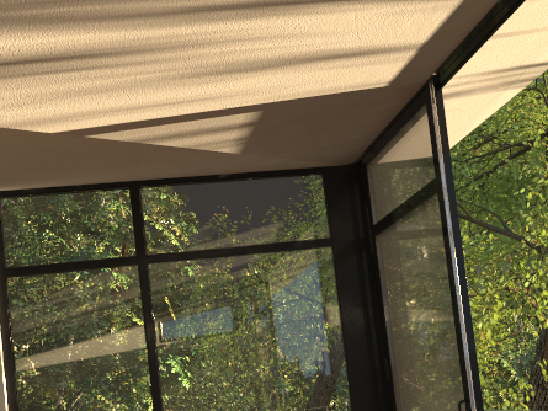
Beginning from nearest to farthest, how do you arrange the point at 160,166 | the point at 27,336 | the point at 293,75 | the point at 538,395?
the point at 293,75 < the point at 160,166 < the point at 27,336 < the point at 538,395

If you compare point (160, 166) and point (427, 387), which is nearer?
point (427, 387)

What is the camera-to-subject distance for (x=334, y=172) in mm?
6912

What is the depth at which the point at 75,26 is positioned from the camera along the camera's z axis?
10.7 feet

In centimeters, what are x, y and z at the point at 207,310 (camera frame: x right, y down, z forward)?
(-39, 63, 669)

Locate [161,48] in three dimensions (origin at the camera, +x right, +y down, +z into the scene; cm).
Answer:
(-35, -50, 364)

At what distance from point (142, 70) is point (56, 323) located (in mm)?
3084

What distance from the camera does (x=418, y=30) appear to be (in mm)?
4161

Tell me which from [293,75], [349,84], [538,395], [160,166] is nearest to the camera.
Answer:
[293,75]

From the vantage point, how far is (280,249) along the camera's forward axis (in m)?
6.79

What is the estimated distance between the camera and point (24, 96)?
3.80m

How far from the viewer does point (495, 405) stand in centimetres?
3862

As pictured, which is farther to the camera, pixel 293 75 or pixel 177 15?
pixel 293 75

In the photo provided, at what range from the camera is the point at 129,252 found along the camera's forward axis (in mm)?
6700

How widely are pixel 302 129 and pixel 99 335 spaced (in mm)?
1954

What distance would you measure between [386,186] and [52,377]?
221 centimetres

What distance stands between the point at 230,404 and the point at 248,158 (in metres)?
1.59

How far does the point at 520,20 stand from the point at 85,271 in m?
3.27

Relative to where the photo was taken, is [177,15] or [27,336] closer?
[177,15]

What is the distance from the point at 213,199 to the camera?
6807 millimetres

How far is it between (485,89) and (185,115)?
186cm

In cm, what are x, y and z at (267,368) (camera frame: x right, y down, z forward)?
(-4, 99, 666)

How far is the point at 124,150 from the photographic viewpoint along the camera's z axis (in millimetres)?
5147
